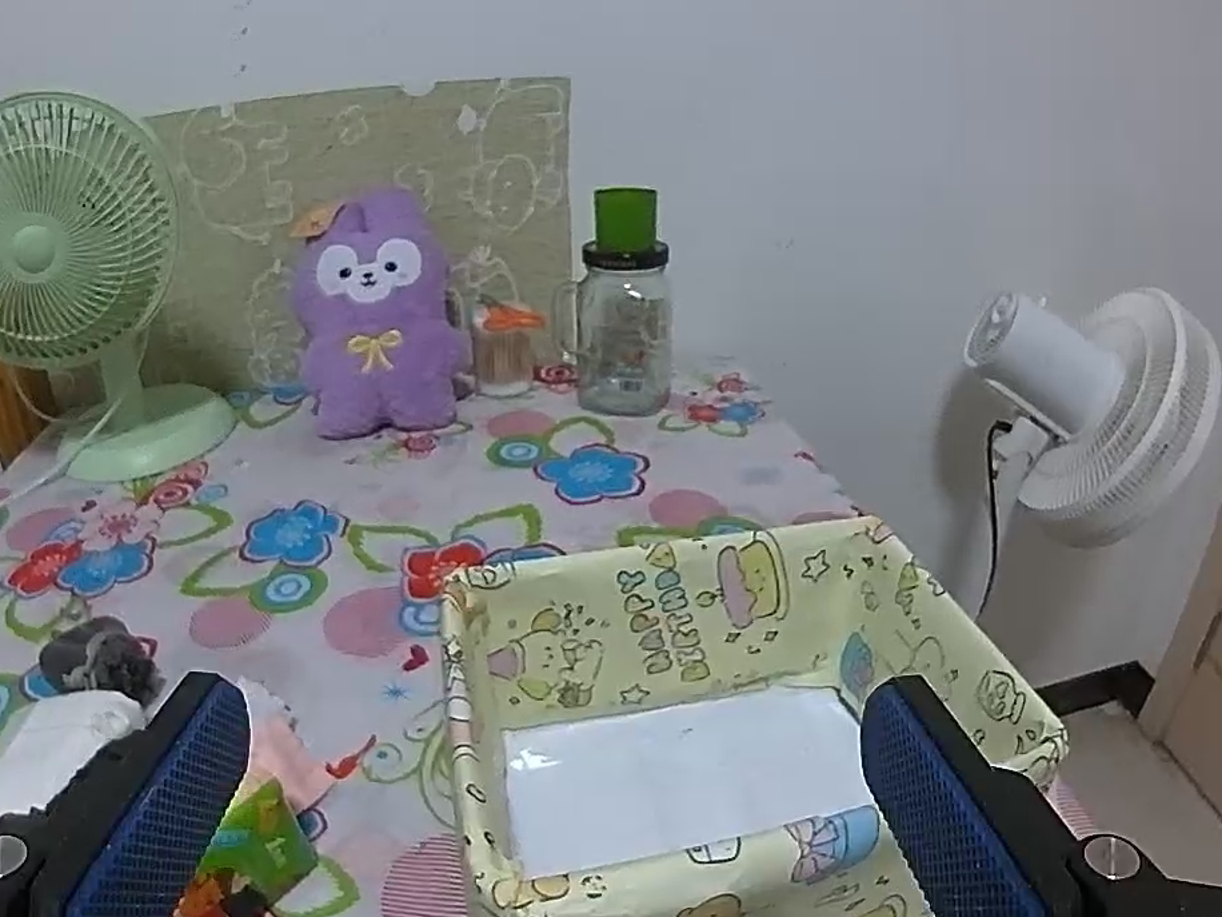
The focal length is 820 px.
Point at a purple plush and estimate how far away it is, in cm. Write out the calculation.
Location: (370, 292)
Endpoints: (303, 324), (444, 303)
Apparent size = √((444 − 303)² + (324 − 303)²) = 143 px
Real size ≈ 12.2 cm
Depth = focal length × real size / apparent size = 820 × 12.2 / 143 = 70.0 cm
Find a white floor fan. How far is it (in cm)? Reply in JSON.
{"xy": [1110, 395], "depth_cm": 67.9}
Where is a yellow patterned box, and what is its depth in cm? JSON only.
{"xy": [799, 606], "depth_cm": 35.3}
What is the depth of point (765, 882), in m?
0.198
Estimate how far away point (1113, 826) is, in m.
1.003
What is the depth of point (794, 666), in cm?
36.6
